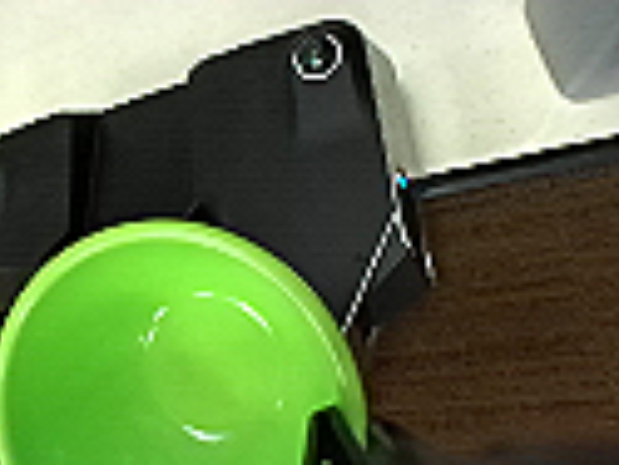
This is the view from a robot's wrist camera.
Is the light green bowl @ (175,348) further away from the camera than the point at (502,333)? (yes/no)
no
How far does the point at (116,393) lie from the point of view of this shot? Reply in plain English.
The point at (116,393) is at a depth of 0.163 m.
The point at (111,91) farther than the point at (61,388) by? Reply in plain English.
The range offset of the point at (111,91) beyond the point at (61,388) is 0.768 m.
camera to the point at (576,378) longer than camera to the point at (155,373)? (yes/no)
yes
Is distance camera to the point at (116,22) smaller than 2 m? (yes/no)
yes
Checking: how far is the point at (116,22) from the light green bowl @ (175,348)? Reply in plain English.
The point at (116,22) and the light green bowl @ (175,348) sit about 0.971 m from each other.
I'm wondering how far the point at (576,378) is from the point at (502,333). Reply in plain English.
The point at (502,333) and the point at (576,378) sit about 0.108 m from each other.
